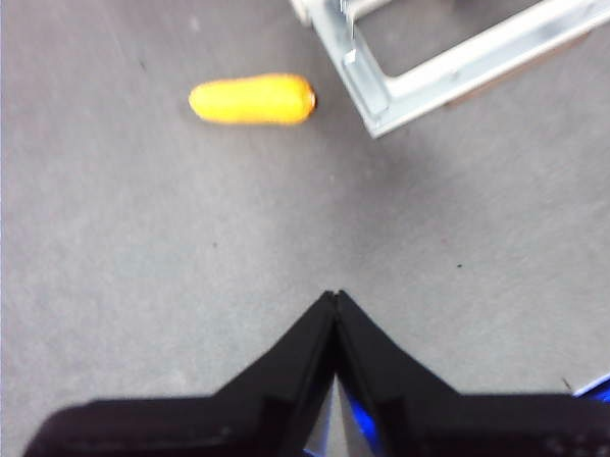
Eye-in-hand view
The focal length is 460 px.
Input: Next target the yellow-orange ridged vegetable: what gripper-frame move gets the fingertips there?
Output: 8.1 cm left, 1.5 cm up, 35.9 cm forward.
